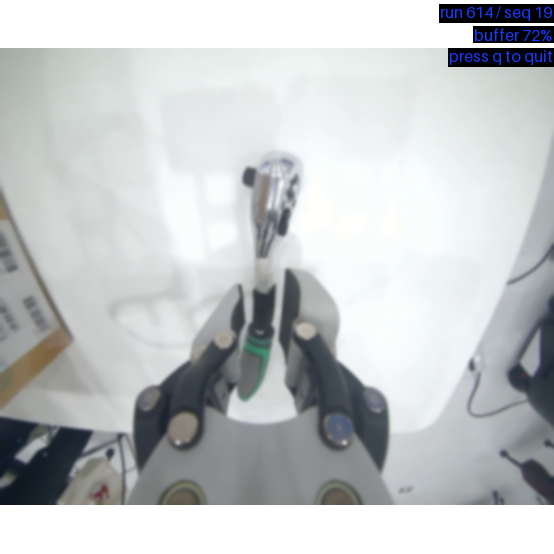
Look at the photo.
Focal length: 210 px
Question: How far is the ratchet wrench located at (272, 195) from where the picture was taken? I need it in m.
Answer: 0.106

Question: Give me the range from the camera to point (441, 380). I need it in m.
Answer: 0.215

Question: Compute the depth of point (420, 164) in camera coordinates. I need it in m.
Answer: 0.126

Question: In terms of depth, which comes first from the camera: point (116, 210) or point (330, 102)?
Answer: point (330, 102)

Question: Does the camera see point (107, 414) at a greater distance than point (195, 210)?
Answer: yep

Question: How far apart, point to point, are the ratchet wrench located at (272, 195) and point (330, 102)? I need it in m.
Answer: 0.067

